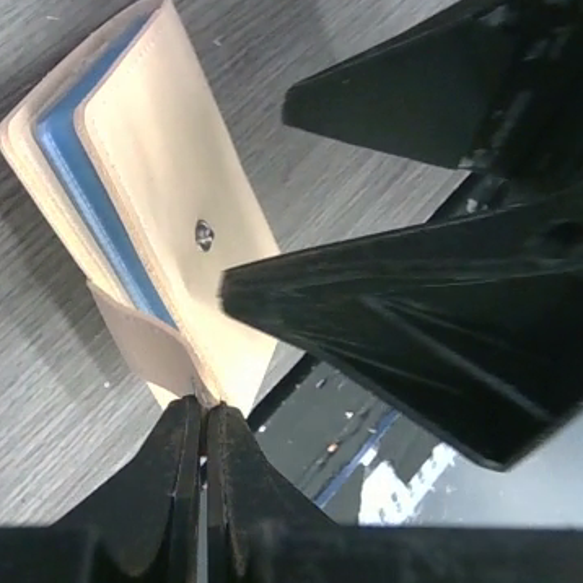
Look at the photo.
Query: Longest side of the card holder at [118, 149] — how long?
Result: 10.9 cm.
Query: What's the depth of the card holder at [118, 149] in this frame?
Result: 15.8 cm.
